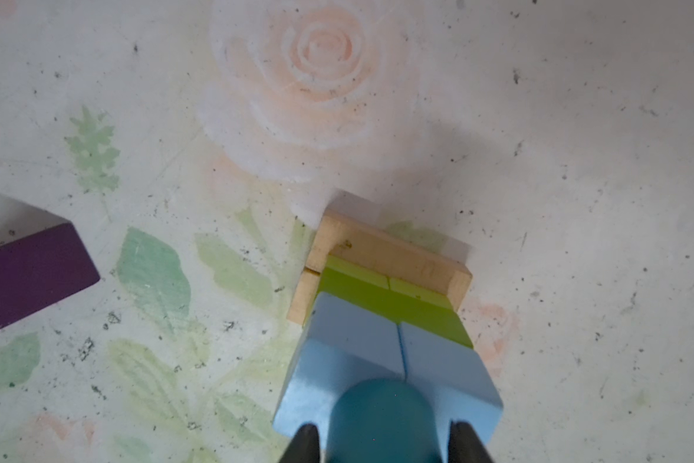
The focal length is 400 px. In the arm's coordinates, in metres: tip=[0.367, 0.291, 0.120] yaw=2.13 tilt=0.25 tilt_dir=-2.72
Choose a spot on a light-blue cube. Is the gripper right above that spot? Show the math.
Light-blue cube: pixel (349, 352)
Where the gripper would land: (379, 447)
Error right in the image: about -0.008 m
Error up in the image: about 0.014 m
Image right, in the arm's axes = (cos(yaw), sin(yaw)) = (cos(2.13), sin(2.13)) = (-0.531, 0.848)
Image up, in the arm's axes = (-sin(yaw), cos(yaw)) = (-0.848, -0.531)
Move = error right * image right + error up * image up = -0.008 * (-0.531, 0.848) + 0.014 * (-0.848, -0.531) = (-0.008, -0.014) m
New position = tip + move = (0.367, 0.291) + (-0.008, -0.014) = (0.359, 0.277) m
Distance to move = sqrt((-0.008)^2 + (-0.014)^2) = 0.016 m
Lined up (within 0.02 m)? 0.016 < 0.02, so yes
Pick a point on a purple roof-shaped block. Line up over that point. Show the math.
Purple roof-shaped block: pixel (27, 273)
Where the gripper would land: (379, 447)
Error right in the image: about -0.147 m
Error up in the image: about 0.013 m
Image right, in the arm's axes = (cos(yaw), sin(yaw)) = (cos(2.13), sin(2.13)) = (-0.531, 0.848)
Image up, in the arm's axes = (-sin(yaw), cos(yaw)) = (-0.848, -0.531)
Move = error right * image right + error up * image up = -0.147 * (-0.531, 0.848) + 0.013 * (-0.848, -0.531) = (0.067, -0.132) m
New position = tip + move = (0.367, 0.291) + (0.067, -0.132) = (0.434, 0.159) m
Distance to move = sqrt(0.067^2 + (-0.132)^2) = 0.148 m
Lined up to begin with (within 0.02 m)? 0.148 >= 0.02, so no
